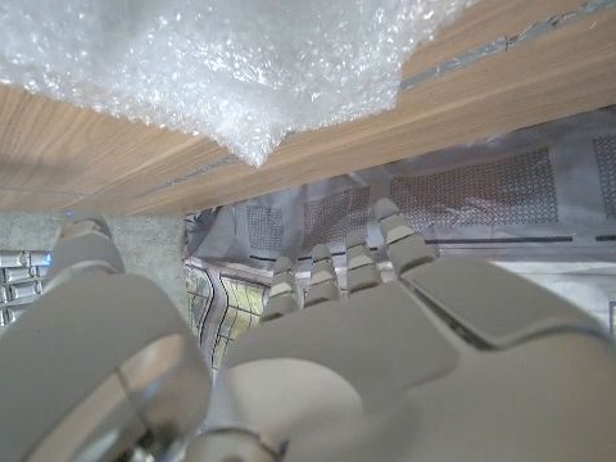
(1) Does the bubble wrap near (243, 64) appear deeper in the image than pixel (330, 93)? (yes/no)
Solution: no
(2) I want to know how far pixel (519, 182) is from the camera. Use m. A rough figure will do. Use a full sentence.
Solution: Pixel (519, 182) sits 0.43 m from the camera.
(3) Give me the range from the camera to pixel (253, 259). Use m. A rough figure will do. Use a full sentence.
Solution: The distance between the lens and pixel (253, 259) is 0.73 m.
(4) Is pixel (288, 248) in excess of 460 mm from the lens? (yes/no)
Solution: yes
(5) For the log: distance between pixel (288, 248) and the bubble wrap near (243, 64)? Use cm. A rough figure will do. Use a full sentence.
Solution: Taking depth into account, pixel (288, 248) and the bubble wrap near (243, 64) are 52 cm apart.
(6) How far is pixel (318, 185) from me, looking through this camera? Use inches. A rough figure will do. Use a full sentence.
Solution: Measured from the camera, pixel (318, 185) is 25 in away.
